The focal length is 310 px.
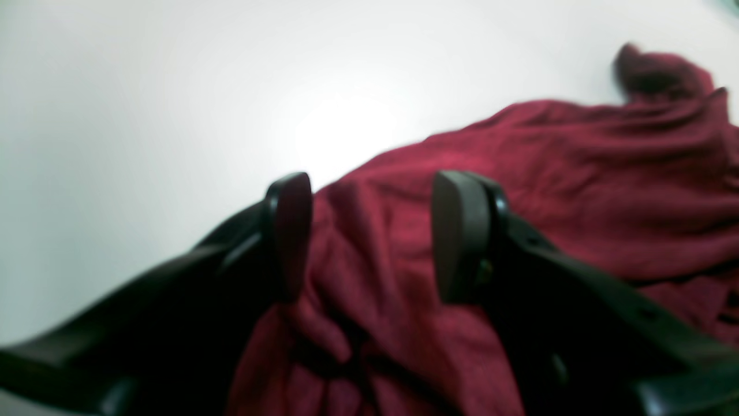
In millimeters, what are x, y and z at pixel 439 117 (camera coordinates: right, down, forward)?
(46, -68, 226)

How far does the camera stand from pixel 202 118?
0.198 m

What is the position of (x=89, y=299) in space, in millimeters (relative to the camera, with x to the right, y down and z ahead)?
(-142, 43, 153)

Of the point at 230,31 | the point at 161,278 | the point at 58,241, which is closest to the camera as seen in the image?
the point at 161,278

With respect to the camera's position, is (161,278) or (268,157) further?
(268,157)

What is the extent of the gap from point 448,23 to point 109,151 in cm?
26.2

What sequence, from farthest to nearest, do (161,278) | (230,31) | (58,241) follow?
(230,31) → (58,241) → (161,278)

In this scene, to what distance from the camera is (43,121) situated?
0.600ft

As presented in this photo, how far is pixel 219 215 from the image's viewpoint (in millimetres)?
178

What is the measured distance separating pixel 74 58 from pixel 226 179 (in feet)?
0.447

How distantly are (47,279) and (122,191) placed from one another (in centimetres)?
5.5

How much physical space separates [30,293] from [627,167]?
14.13 inches

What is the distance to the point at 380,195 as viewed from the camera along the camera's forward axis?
188mm

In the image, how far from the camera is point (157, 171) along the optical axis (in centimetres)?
18.2

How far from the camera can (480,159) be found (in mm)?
217

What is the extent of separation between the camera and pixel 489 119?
0.749 ft

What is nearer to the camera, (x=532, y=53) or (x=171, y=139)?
(x=171, y=139)

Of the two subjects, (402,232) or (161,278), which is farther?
(402,232)

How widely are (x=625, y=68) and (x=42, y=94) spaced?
432 mm

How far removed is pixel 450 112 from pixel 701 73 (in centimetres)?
23.3

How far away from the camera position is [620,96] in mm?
266

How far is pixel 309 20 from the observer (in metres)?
0.242

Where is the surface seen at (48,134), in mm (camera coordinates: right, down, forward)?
(-192, -45, 180)
